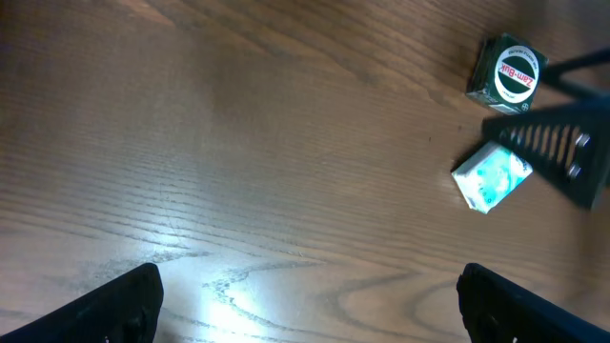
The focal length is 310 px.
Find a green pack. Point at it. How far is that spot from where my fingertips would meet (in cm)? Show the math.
Where the fingertips would meet: pixel (303, 281), depth: about 9.5 cm
Green pack: pixel (502, 86), depth: about 30.6 cm
Ahead = object depth - fingertip depth = 30.6 - 9.5 = 21.1 cm
Right of the fingertips: about 19.6 cm
Down from the fingertips: about -12.0 cm
Total distance = sqrt(ahead^2 + right^2 + down^2) = sqrt(21.1^2 + 19.6^2 + (-12.0)^2) = 31.2 cm
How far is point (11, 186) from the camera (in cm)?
23.1
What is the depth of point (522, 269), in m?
0.385
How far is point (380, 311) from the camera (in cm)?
33.7
